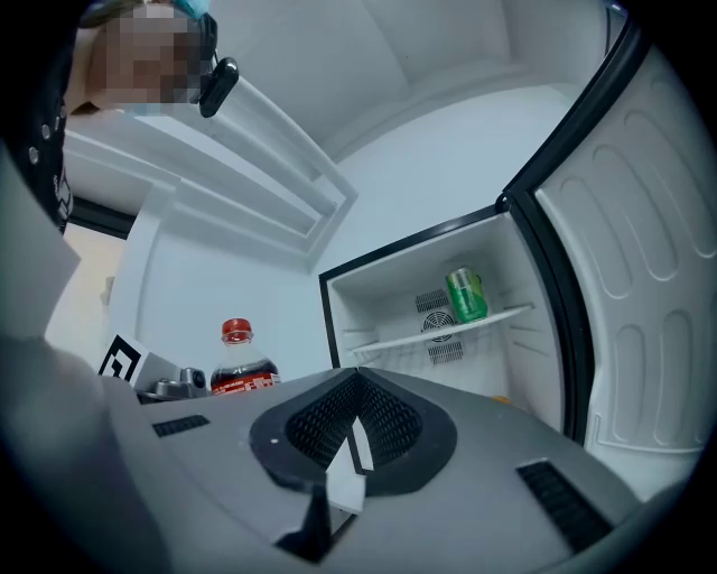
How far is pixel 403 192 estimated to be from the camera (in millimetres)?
867

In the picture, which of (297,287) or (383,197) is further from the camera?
(297,287)

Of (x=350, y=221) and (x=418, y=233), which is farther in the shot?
(x=350, y=221)

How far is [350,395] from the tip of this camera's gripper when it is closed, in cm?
1.9

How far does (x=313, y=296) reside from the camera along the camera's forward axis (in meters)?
1.060

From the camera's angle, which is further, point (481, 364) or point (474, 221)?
point (481, 364)

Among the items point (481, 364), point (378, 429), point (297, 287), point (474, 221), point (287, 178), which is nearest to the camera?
point (378, 429)

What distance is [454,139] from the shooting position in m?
0.739

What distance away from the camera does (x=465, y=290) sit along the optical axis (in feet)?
1.007

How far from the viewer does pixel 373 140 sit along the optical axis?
1105 mm

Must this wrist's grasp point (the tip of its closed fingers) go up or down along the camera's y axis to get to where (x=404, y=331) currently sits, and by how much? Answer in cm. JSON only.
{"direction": "down", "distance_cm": 7.9}

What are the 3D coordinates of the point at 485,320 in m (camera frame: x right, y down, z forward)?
(0.215, 0.058, 0.246)

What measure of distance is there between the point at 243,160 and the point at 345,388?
1.214m

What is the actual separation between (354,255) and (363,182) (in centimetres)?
53.7

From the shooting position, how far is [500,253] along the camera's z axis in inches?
11.04

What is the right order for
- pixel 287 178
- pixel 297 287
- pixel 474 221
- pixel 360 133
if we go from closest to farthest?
pixel 474 221 → pixel 287 178 → pixel 297 287 → pixel 360 133

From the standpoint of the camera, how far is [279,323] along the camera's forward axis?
2.878 ft

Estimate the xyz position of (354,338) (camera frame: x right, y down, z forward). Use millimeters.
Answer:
(-10, 120, 379)

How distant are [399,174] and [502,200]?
0.881 meters

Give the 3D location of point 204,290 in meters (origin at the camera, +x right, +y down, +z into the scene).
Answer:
(-0.683, 0.023, 0.596)

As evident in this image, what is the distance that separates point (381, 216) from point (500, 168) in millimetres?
674

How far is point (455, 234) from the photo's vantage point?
0.862 feet

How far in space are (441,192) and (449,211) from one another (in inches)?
4.95

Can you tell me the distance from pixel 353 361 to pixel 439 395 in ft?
0.994

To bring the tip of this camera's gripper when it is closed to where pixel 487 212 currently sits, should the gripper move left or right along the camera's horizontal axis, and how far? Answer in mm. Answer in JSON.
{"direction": "right", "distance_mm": 226}

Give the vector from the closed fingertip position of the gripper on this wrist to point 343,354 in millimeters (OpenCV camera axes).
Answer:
(-25, 87, 223)

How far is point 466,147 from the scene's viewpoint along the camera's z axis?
69.3cm
